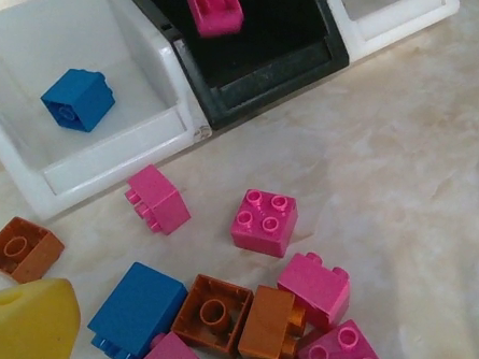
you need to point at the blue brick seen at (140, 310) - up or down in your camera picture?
down
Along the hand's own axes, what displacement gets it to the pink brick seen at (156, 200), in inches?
3.0 left / 2.6 down / 5.6 forward
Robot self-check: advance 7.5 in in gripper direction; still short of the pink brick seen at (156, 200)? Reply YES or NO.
NO.
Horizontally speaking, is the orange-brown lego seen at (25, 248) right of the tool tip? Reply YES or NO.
NO.
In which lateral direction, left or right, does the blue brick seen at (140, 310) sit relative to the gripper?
left
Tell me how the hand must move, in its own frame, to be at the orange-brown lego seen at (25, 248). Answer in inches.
6.1 left / 3.6 down / 5.0 forward
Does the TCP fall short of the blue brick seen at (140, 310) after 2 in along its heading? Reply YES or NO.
YES.
